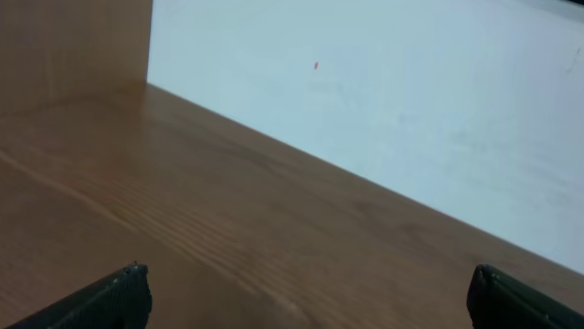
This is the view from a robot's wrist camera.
Prompt: Say the depth of the spot at (504, 225).
1: 12.7 inches 2: 78.4 inches 3: 23.3 inches 4: 42.7 inches
Response: 3

Prompt: Camera-to-spot at (504, 62) range?
1: 13.7 inches 2: 19.9 inches 3: 9.4 inches 4: 6.5 inches
Response: 2

Prompt: From the spot at (504, 62), how far is the spot at (181, 154)?
1: 21.0 inches 2: 30.0 inches
Response: 1

Prompt: How far is the spot at (179, 300) from the spot at (444, 142)?
1: 27.6 inches 2: 19.1 inches
Response: 2

